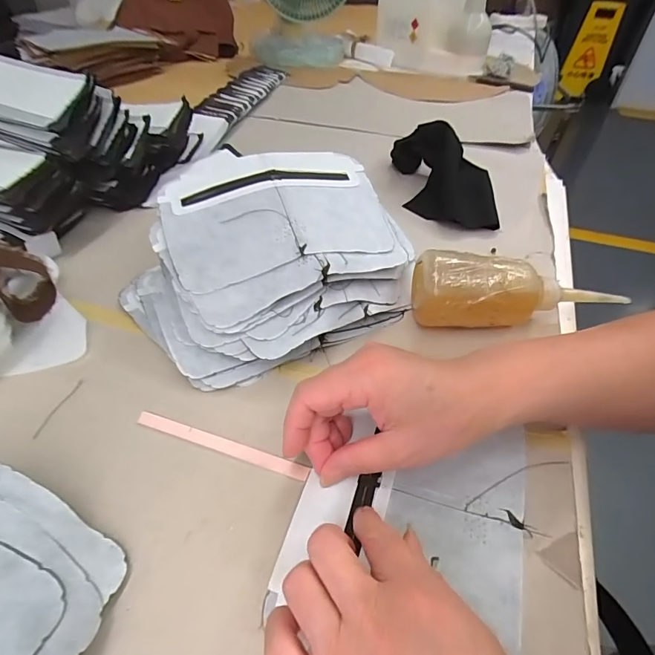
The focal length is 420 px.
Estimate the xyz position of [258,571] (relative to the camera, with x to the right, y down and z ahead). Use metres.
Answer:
(-0.040, 0.139, 0.240)

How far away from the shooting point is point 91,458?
290 mm

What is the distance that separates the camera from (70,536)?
0.234 metres

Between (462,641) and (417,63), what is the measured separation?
3.513ft

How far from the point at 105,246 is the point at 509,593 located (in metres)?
0.486

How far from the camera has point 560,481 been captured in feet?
0.892

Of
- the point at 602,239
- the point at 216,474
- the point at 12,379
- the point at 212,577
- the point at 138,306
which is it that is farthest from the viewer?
the point at 602,239

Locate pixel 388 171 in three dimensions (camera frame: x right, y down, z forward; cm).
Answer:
(8.5, -22.1, 59.4)

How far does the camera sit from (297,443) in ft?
0.843

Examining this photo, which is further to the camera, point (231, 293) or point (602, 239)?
point (602, 239)

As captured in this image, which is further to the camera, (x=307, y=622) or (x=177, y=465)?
(x=177, y=465)

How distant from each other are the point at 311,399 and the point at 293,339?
0.090 metres

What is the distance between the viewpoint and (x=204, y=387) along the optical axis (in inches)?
12.89

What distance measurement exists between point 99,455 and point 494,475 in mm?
268

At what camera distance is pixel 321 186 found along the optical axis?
39.4 cm

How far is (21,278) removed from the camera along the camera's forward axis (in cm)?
38.6

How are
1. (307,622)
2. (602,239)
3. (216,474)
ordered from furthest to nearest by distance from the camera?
(602,239)
(216,474)
(307,622)

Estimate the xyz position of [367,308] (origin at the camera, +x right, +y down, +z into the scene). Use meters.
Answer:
(0.034, -0.016, 0.357)

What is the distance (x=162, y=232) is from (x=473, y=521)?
324 mm

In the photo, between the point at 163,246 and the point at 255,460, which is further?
the point at 163,246

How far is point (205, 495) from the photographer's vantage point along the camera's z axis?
27.0 centimetres

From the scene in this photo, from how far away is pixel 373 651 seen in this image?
169 mm

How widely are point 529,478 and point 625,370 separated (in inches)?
3.54
